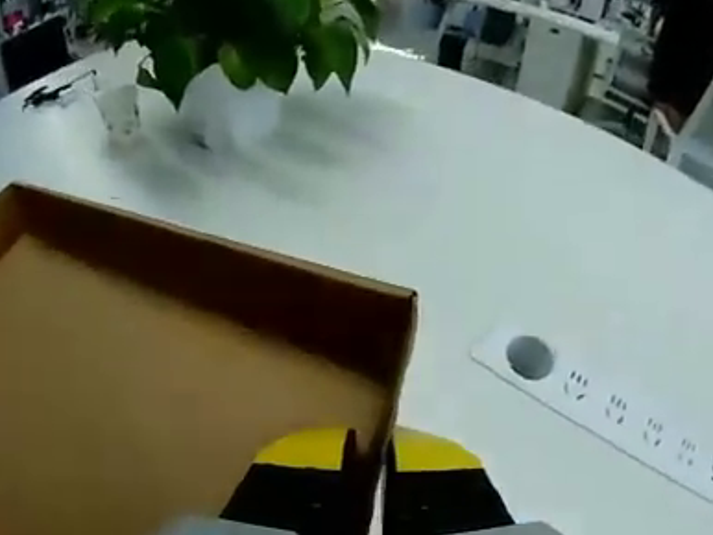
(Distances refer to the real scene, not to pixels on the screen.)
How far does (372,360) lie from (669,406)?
293mm

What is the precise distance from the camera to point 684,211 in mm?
452

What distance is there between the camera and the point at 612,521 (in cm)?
18.4

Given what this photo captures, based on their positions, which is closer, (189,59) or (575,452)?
(575,452)

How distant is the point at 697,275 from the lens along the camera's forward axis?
1.156ft

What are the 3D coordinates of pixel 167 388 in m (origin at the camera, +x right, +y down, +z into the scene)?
(-0.074, 0.048, 0.137)

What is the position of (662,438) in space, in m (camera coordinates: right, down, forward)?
(0.244, 0.143, 0.222)

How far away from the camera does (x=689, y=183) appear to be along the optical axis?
52.3 cm

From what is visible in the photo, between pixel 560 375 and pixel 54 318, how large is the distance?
1.124 ft

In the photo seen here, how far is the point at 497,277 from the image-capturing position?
1.131 feet

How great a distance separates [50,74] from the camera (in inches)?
36.80

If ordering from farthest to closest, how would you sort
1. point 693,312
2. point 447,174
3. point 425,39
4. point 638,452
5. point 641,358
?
point 425,39 → point 447,174 → point 693,312 → point 641,358 → point 638,452

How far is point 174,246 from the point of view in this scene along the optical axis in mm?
151

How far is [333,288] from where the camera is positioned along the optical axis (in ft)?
0.434

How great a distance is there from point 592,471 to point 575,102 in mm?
3071

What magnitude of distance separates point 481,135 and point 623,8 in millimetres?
5848

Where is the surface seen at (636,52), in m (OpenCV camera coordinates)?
(1.825, -1.376, 1.775)

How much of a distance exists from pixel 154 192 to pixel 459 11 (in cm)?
413.2

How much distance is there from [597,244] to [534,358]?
193 mm

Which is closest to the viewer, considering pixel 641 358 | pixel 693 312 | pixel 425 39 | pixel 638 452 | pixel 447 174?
pixel 638 452

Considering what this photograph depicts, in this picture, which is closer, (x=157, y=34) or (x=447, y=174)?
(x=157, y=34)

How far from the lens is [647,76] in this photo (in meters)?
1.782

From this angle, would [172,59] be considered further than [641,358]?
Yes
